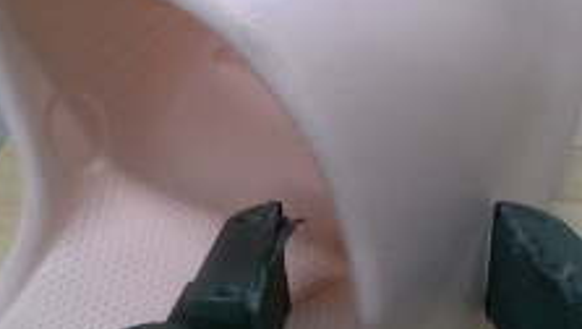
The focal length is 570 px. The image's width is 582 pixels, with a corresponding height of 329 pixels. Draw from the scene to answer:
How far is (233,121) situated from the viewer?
0.157 m

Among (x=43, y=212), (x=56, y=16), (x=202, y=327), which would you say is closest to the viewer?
(x=202, y=327)

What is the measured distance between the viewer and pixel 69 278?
5.83 inches

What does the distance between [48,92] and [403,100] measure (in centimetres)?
8.7

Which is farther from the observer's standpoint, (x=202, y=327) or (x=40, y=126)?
(x=40, y=126)

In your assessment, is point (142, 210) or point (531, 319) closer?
point (531, 319)

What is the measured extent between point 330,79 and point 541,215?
0.043 metres

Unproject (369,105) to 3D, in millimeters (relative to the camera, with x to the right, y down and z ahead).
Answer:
(10, -7, 72)

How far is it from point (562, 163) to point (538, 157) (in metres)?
0.030

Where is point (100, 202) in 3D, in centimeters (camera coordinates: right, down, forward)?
(-4.9, 1.0, 15.2)

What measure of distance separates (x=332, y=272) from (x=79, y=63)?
2.84 inches

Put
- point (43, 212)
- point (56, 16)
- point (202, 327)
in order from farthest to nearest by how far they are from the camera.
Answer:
point (43, 212), point (56, 16), point (202, 327)

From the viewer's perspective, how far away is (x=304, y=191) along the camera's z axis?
143 mm

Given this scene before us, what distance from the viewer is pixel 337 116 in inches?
2.69

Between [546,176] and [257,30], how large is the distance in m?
0.076

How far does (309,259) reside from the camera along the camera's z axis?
12.5 cm

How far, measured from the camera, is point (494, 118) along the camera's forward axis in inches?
3.57

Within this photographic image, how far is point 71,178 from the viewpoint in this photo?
14.6 centimetres

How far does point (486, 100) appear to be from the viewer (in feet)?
0.291

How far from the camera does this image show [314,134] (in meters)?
0.066

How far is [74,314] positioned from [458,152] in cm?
10.5

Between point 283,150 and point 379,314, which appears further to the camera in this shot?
point 283,150

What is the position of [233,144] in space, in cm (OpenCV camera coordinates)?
(-1.5, -0.5, 15.6)
